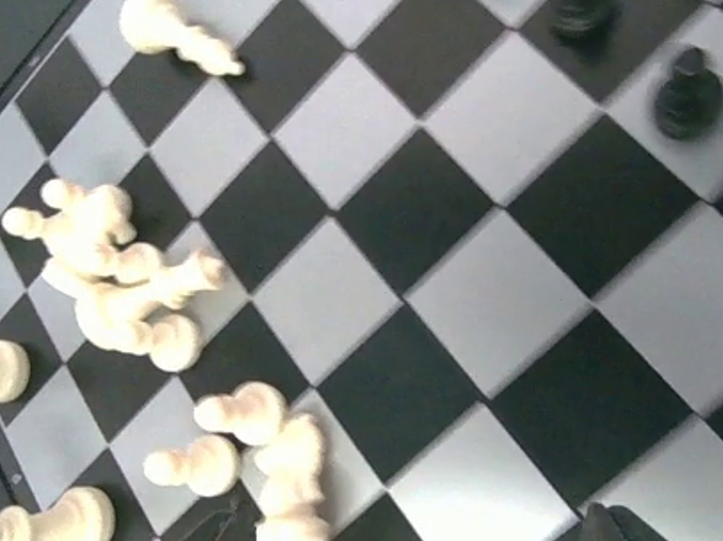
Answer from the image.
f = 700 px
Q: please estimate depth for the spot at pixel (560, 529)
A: Depth: 143 mm.
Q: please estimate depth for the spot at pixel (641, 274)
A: Depth: 146 mm.
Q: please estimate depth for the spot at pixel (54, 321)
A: Depth: 222 mm.
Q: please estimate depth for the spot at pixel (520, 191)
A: Depth: 161 mm.
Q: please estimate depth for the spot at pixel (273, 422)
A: Depth: 173 mm.
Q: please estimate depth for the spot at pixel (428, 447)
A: Depth: 160 mm.
